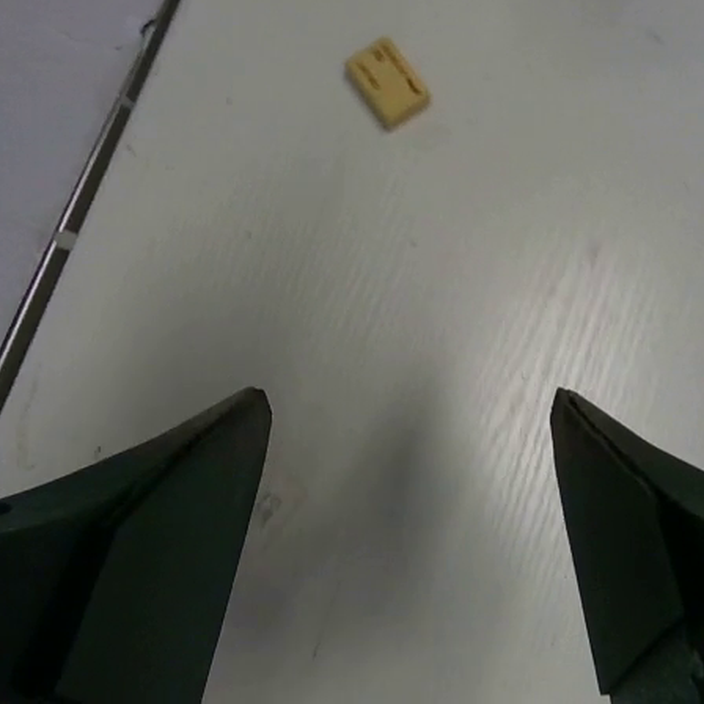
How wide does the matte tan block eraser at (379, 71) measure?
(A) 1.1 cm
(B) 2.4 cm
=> B
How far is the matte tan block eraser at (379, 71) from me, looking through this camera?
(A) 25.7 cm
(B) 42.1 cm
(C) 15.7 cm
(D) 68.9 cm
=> A
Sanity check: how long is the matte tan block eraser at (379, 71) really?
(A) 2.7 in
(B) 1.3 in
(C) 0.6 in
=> B
